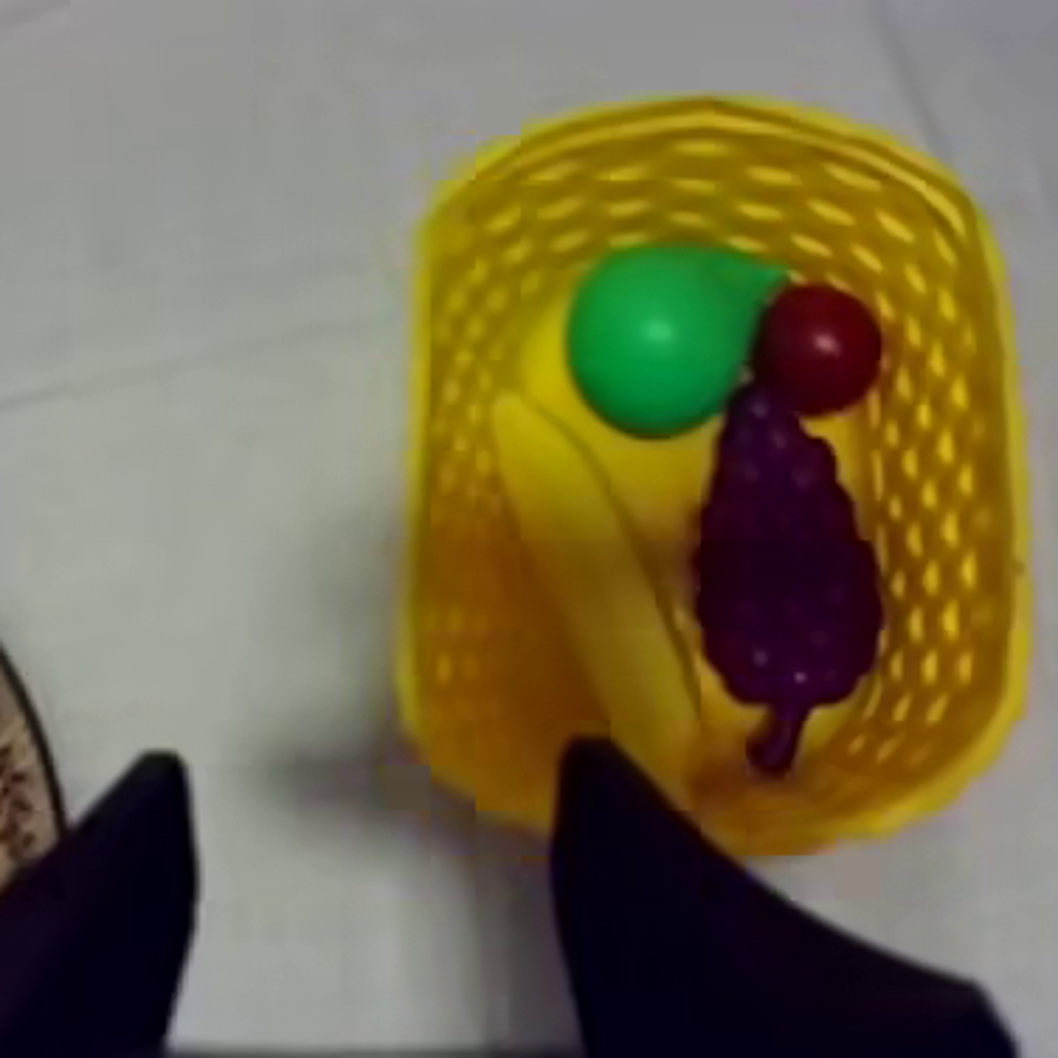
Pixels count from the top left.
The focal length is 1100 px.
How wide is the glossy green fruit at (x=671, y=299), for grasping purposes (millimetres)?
My estimate is 61 millimetres.
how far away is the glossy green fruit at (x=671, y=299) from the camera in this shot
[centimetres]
Close to 34.2 centimetres.
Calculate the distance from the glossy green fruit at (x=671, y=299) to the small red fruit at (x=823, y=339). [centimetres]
roughly 5.5 centimetres
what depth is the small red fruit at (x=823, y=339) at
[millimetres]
The small red fruit at (x=823, y=339) sits about 346 millimetres away.
